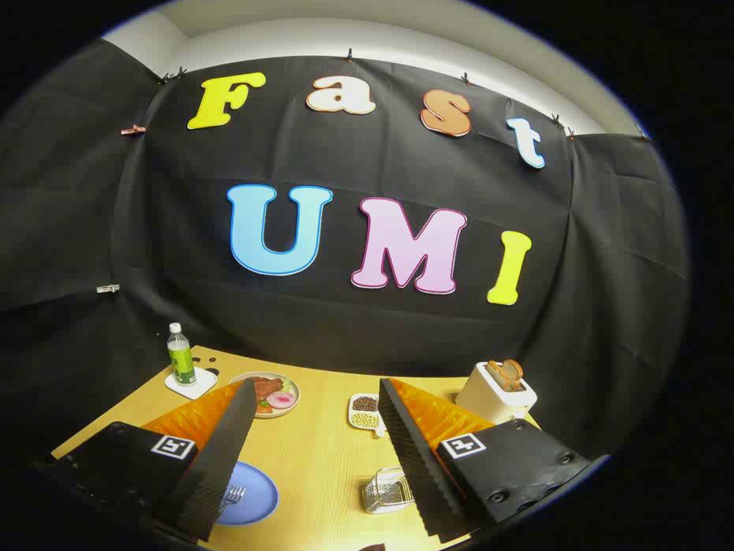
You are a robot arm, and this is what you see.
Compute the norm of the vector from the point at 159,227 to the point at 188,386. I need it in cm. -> 64.5
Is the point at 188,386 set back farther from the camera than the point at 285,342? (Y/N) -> N
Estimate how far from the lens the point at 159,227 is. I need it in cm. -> 69.5
